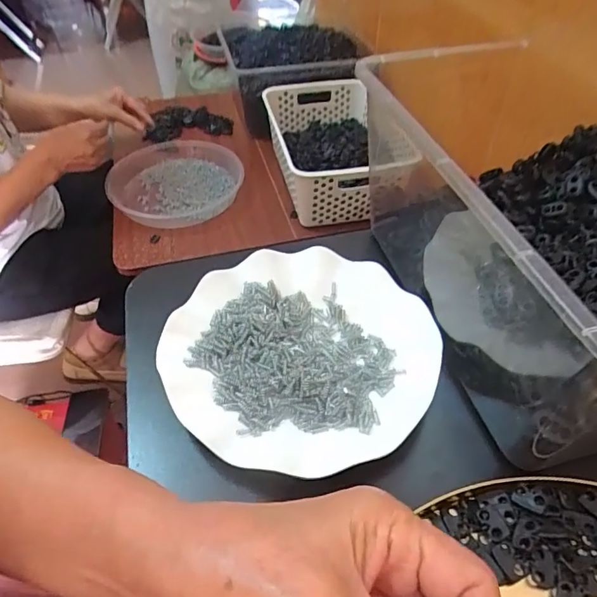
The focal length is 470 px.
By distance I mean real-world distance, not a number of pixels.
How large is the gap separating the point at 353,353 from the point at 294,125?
0.77m

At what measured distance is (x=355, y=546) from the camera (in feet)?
0.54

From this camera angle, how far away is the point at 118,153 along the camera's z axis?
1.02 metres

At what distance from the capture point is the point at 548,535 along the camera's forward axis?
0.25 meters

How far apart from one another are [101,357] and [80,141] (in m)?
0.51

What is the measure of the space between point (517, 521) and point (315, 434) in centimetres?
12.1

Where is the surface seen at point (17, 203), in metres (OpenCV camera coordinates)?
(-0.506, -0.170, 0.837)

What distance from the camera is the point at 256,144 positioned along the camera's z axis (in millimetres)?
989

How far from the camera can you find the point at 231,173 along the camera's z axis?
2.861 ft

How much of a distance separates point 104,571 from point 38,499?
0.06 m

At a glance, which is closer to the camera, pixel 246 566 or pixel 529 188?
pixel 246 566

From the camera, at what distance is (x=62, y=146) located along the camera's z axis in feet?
2.58

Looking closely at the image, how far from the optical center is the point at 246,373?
1.041 feet

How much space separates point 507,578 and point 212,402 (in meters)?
0.19

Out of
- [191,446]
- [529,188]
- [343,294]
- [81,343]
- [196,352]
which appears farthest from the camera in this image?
[81,343]

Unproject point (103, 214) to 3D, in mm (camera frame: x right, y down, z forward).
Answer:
(-404, -174, 966)

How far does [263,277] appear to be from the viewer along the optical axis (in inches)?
14.48

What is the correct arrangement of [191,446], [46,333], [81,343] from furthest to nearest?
[81,343], [46,333], [191,446]

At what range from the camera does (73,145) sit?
77.7 cm

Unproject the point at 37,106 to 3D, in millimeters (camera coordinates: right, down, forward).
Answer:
(-546, -403, 975)

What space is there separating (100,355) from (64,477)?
920 mm

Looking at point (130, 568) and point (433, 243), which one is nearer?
point (130, 568)

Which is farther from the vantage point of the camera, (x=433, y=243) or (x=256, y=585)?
(x=433, y=243)
